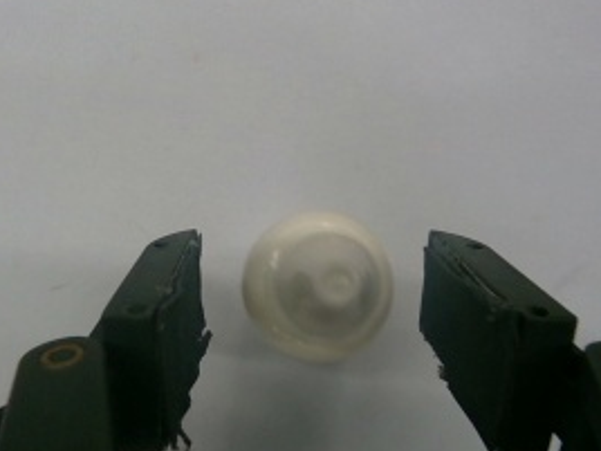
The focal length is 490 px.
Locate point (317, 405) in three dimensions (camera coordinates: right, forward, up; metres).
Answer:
(0.005, 0.144, -0.054)

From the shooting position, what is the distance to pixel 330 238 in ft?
0.495

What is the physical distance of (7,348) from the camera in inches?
5.59

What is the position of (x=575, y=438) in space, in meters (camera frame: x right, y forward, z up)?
(0.038, 0.069, -0.030)

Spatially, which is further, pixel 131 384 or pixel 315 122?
pixel 315 122

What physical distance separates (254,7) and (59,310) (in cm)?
11.4

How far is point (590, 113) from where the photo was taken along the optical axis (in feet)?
0.523

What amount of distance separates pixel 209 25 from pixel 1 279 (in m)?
0.104

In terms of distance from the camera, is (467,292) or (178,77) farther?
(178,77)

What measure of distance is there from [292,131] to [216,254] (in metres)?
0.045

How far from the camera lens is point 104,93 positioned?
0.503 feet

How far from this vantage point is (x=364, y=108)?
0.156 metres

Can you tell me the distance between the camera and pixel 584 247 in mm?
154

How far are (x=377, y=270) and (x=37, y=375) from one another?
0.348ft

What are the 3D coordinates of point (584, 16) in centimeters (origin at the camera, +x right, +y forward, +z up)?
(9.1, 16.4, 6.7)

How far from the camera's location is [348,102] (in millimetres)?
157

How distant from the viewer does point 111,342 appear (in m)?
0.070

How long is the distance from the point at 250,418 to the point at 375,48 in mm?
122

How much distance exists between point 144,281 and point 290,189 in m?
0.078

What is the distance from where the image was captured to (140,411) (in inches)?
2.86

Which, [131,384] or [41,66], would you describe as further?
[41,66]
